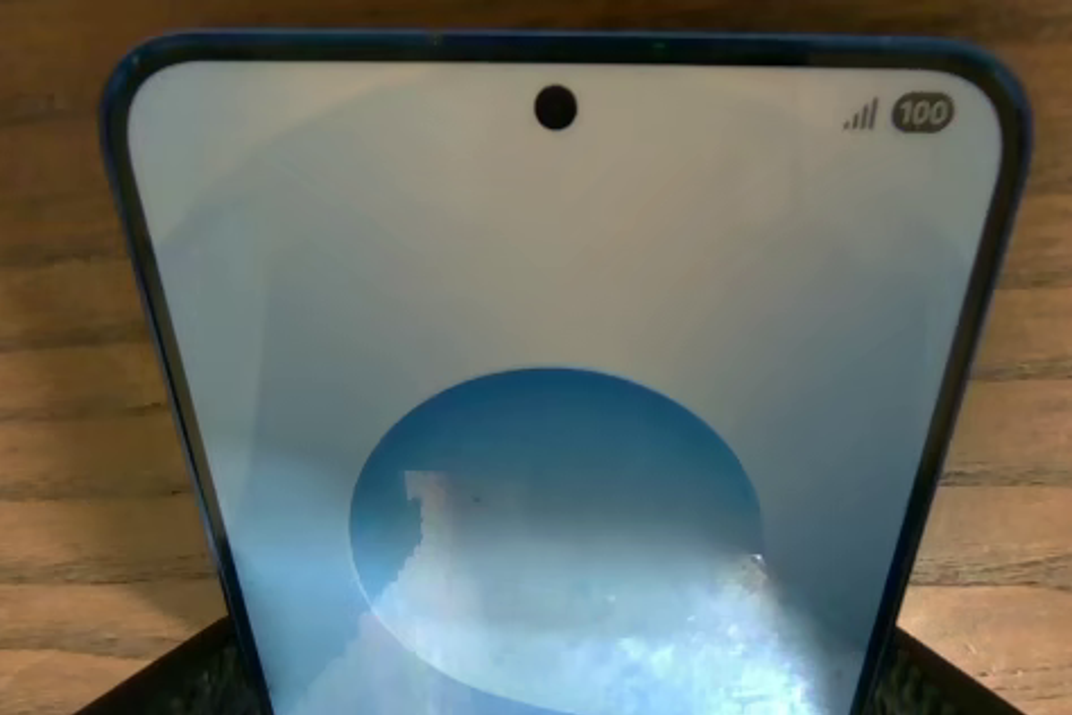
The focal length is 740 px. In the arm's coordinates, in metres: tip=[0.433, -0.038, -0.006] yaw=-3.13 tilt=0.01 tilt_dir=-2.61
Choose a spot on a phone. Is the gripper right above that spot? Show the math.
Phone: at (568, 272)
Where the gripper would land: (559, 668)
Error right in the picture: about 0.001 m
Error up in the picture: about 0.055 m
Picture right, in the arm's axes = (cos(yaw), sin(yaw)) = (cos(-3.13), sin(-3.13)) = (-1.000, -0.012)
Picture up, in the arm's axes = (-sin(yaw), cos(yaw)) = (0.012, -1.000)
Move = error right * picture right + error up * picture up = 0.001 * (-1.000, -0.012) + 0.055 * (0.012, -1.000) = (0.000, -0.055) m
Goal = tip + move = (0.433, -0.038) + (0.000, -0.055) = (0.433, -0.093) m
Distance to move = sqrt(0.000^2 + (-0.055)^2) = 0.055 m
Lined up (within 0.02 m)? 0.055 >= 0.02, so no
